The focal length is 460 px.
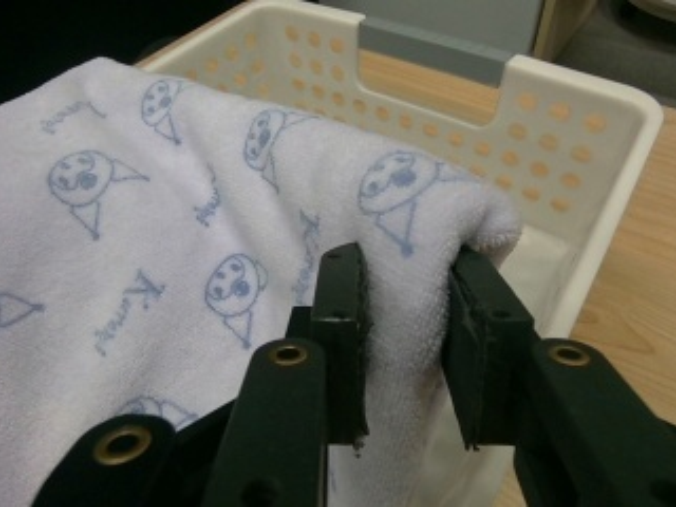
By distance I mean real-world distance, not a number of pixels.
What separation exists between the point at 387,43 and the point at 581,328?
16.4 centimetres

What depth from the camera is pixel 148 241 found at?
141 millimetres

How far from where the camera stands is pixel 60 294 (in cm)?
13.1

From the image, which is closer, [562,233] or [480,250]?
[480,250]

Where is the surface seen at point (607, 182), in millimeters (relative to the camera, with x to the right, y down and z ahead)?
(113, -30, 186)

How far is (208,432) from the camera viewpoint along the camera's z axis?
0.064 metres

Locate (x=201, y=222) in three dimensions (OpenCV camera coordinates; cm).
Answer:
(-4.3, -1.0, 14.8)

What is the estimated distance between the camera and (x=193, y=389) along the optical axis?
0.126 metres

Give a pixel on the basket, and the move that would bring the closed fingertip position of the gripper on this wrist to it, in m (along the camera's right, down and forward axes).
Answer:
[590, 136], offset (0.093, -0.056, 0.077)

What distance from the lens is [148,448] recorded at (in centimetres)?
5.6

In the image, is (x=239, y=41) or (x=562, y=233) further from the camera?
(x=239, y=41)

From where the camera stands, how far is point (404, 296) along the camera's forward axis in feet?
0.291

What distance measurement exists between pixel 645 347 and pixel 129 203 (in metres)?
0.213

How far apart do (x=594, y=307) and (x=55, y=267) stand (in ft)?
0.702

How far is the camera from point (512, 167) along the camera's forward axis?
222 millimetres

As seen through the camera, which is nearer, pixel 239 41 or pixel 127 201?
pixel 127 201

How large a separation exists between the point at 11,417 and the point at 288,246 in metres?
0.084

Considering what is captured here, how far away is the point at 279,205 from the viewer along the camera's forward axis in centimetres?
13.0
